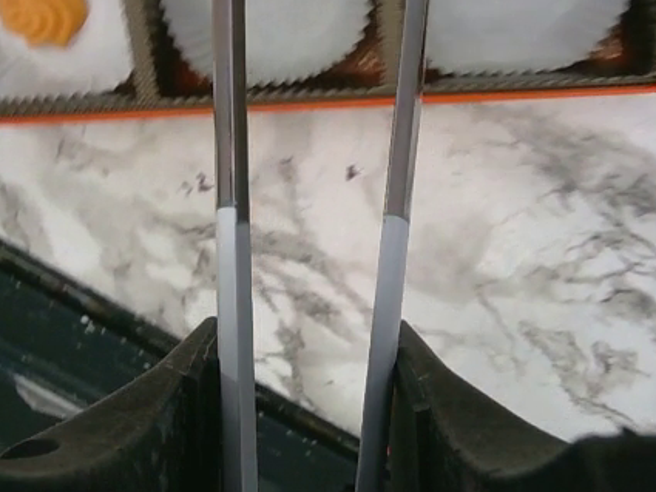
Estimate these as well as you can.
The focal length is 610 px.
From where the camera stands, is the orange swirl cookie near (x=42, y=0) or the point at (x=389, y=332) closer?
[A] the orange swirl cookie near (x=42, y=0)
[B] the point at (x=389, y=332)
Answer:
[B] the point at (x=389, y=332)
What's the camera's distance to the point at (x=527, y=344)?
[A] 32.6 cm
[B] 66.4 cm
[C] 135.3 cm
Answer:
[A] 32.6 cm
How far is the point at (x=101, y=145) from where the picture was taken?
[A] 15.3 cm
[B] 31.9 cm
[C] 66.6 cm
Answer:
[B] 31.9 cm
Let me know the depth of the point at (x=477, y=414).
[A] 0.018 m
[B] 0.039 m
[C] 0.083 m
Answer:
[C] 0.083 m
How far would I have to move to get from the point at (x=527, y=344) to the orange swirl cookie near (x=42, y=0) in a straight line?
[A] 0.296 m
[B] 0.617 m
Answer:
[A] 0.296 m
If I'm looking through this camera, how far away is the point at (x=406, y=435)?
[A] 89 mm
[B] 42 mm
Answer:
[A] 89 mm
